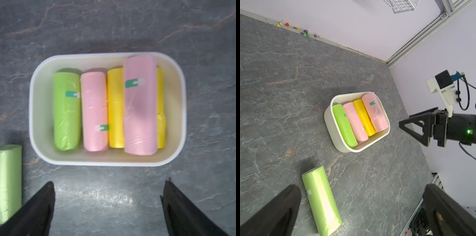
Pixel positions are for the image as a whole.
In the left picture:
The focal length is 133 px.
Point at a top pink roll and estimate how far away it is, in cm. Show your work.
Pixel: (140, 106)
Edge pixels: (123, 105), (157, 104)
Span in the image = √((157 − 123)² + (105 − 104)²) = 34 px
Physical span ≈ 4.7 cm
Distance = focal length × physical span / span in the image = 133 × 4.7 / 34 = 18.4 cm
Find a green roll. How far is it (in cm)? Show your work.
Pixel: (67, 114)
Edge pixels: (54, 111), (81, 111)
Span in the image = 81 − 54 = 27 px
Physical span ≈ 4.7 cm
Distance = focal length × physical span / span in the image = 133 × 4.7 / 27 = 23.2 cm
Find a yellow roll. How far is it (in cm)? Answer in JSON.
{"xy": [114, 110], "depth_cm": 22.4}
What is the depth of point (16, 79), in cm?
28.6
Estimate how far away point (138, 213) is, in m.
0.266
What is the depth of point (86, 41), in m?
0.280
